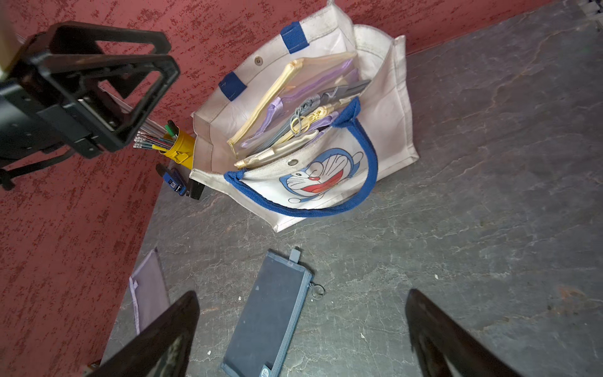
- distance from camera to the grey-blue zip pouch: 39.7 cm
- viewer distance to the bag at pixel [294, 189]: 34.3 cm
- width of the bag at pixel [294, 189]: 28.5 cm
